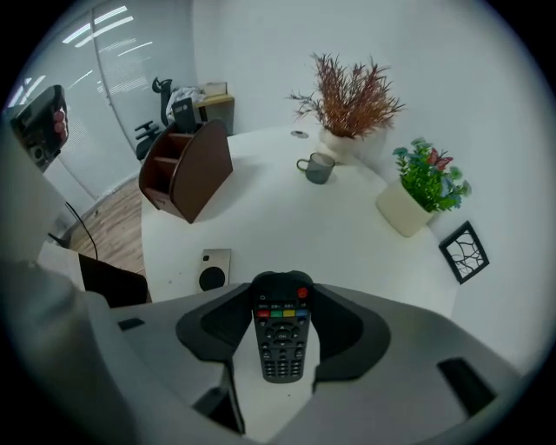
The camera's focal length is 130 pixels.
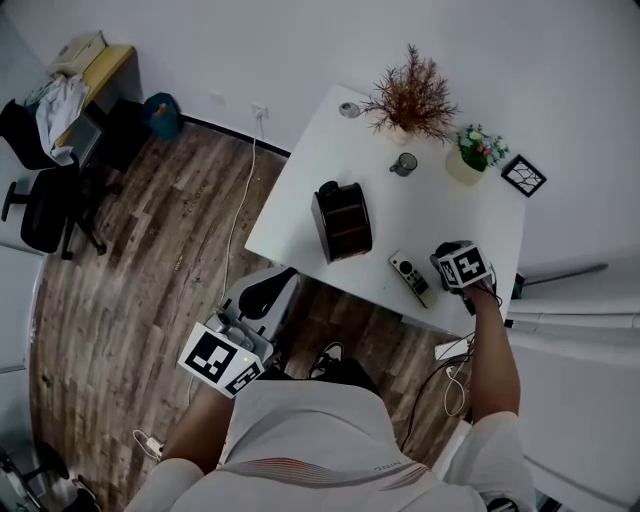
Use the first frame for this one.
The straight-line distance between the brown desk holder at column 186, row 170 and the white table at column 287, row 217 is 177 millimeters.
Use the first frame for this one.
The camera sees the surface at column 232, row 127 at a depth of 1420 millimeters.
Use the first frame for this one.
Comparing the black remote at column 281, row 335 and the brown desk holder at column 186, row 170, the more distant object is the brown desk holder.
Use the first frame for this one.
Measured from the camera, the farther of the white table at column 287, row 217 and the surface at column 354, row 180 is the surface at column 354, row 180.
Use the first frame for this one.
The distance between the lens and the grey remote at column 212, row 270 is 156 millimeters.
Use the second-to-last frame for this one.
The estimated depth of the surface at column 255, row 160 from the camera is 315 millimeters.
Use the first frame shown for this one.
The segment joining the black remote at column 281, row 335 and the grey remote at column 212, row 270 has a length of 117 millimeters.
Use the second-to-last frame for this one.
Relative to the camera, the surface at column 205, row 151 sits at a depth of 181 millimeters.
